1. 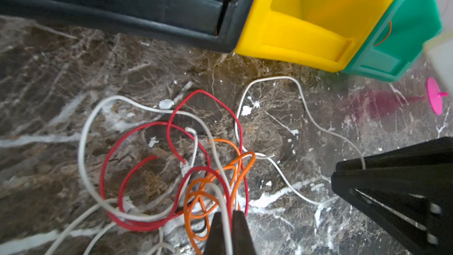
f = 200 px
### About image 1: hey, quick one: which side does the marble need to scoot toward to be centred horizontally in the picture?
right

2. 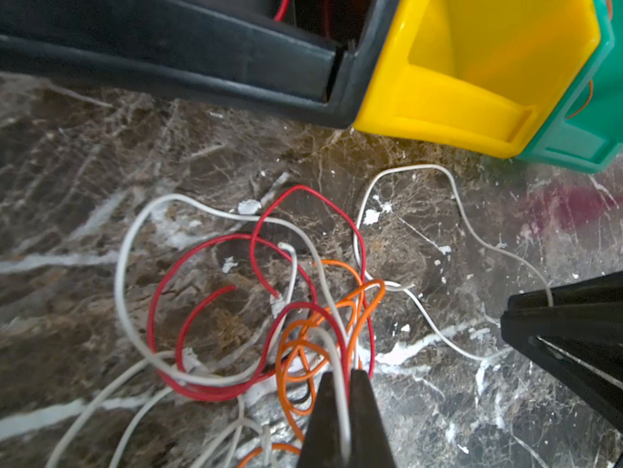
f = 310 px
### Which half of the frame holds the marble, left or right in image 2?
left

